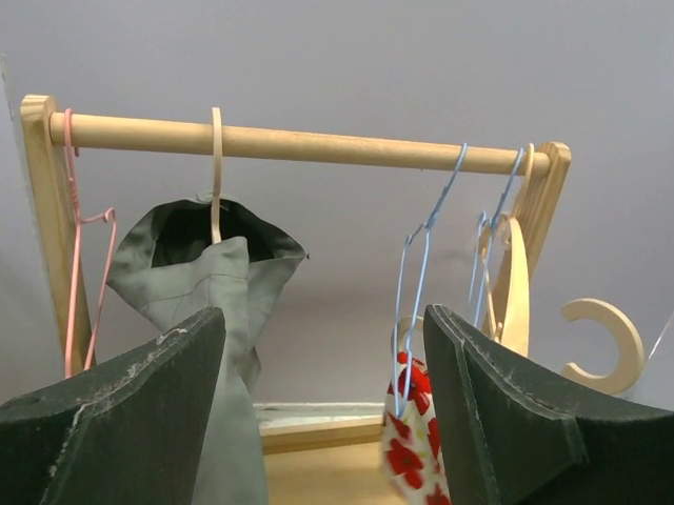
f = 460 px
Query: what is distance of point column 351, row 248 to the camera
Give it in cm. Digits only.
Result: 75.7
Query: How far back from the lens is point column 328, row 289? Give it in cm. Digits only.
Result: 78.9
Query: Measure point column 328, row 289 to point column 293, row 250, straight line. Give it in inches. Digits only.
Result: 9.9
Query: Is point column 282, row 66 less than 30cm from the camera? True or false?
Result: false
